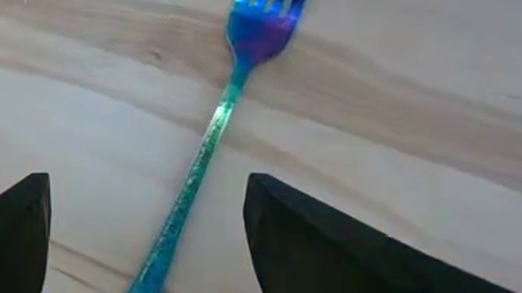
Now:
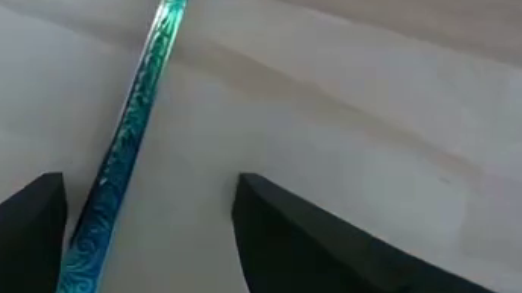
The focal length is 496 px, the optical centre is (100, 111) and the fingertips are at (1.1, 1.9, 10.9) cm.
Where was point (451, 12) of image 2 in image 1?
[399, 129]
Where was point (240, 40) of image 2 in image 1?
[263, 133]
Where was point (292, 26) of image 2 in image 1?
[295, 127]
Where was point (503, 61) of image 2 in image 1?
[435, 161]
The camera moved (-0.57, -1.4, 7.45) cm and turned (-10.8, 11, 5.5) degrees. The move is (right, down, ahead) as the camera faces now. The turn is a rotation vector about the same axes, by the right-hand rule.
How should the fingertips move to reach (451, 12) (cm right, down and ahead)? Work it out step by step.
Same point in image 1: (399, 129)
Lens distortion: small
Corrected for the turn = (399, 129) rotated by (10.8, -11, -5.5) degrees = (281, 15)
Disparity in x = 281 - 451 = -170 px
Pixels from centre = 281 - 100 = 181 px
Depth = (focal length * move right - pixels from centre * move ahead) / disparity = (496 * (-0.57) - 181 * 7.45) / (-170) = (-282.72 - 1348.45) / (-170) = -1631.17 / (-170) = 9.6 cm
Right of the camera = (x - centre x) * depth / focal length = (451 - 100) * 9.6 / 496 = 6.8 cm
Down from the camera = (y - centre y) * depth / focal length = (12 - 111) * 9.6 / 496 = -1.9 cm
From the fingertips = (right, down, depth) - fingertips = (6.8, -1.9, 9.6) - (1.1, 1.9, 10.9) = (5.7, -3.8, -1.3) cm
Is that point where the fingertips would close? no
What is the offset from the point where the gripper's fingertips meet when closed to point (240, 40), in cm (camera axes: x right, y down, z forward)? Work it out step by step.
Same point in image 1: (263, 133)
Lens distortion: small
Corrected for the turn = (263, 133) rotated by (10.8, -11, -5.5) degrees = (161, 29)
Disparity in x = 161 - 240 = -79 px
Pixels from centre = 161 - 100 = 61 px
Depth = (focal length * move right - pixels from centre * move ahead) / disparity = (496 * (-0.57) - 61 * 7.45) / (-79) = (-282.72 - 454.45) / (-79) = -737.17 / (-79) = 9.3 cm
Right of the camera = (x - centre x) * depth / focal length = (240 - 100) * 9.3 / 496 = 2.6 cm
Down from the camera = (y - centre y) * depth / focal length = (40 - 111) * 9.3 / 496 = -1.3 cm
From the fingertips = (right, down, depth) - fingertips = (2.6, -1.3, 9.3) - (1.1, 1.9, 10.9) = (1.5, -3.2, -1.6) cm
Is that point where the fingertips would close? no
